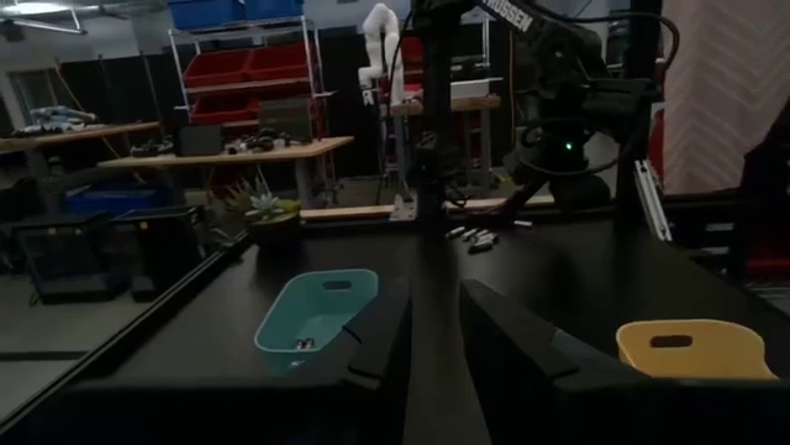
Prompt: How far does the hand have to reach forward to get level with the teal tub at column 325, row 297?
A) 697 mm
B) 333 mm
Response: B

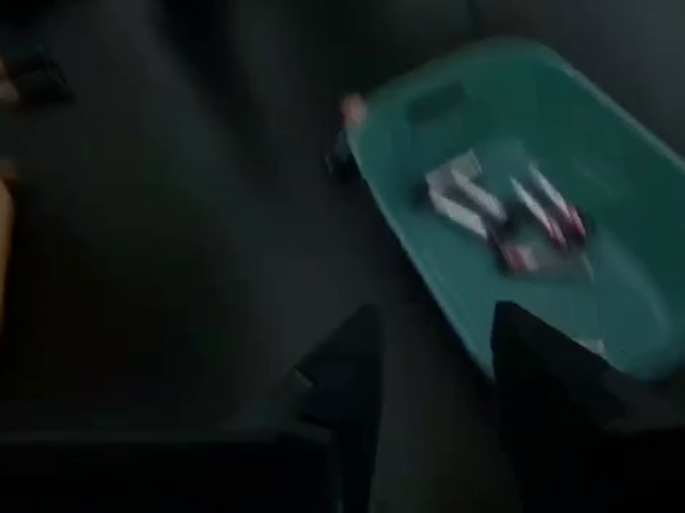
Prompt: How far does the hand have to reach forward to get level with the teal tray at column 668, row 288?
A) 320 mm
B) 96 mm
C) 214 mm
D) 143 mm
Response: B

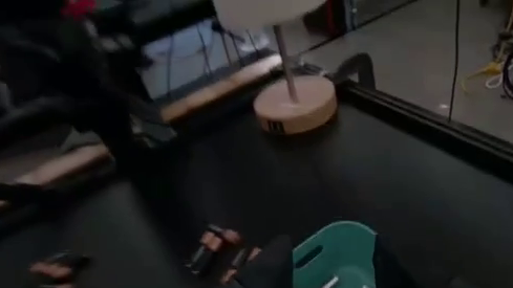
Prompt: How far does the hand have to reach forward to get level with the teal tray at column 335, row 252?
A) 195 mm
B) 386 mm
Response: A

